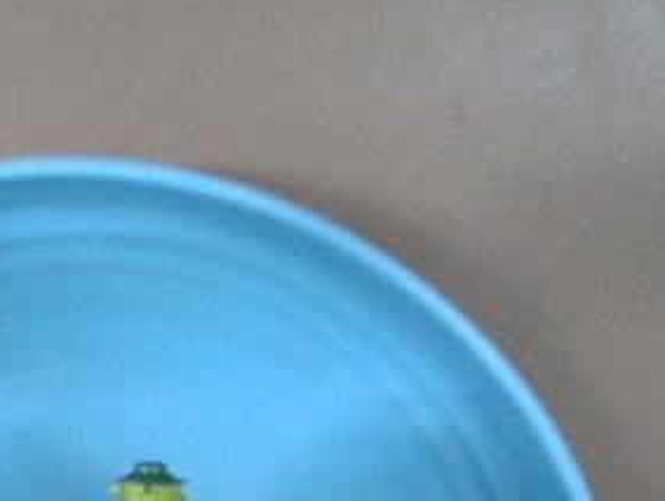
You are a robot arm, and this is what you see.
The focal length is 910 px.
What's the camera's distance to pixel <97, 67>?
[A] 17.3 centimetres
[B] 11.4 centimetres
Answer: A
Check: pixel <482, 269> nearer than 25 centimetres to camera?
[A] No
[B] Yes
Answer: B
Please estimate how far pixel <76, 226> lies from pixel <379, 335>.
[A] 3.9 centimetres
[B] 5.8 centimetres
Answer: B
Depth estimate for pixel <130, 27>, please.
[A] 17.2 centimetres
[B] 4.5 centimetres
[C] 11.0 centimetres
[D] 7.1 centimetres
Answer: A
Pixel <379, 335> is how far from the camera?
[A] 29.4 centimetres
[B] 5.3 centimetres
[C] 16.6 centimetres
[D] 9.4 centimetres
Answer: C
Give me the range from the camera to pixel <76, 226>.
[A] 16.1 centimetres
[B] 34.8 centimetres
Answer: A
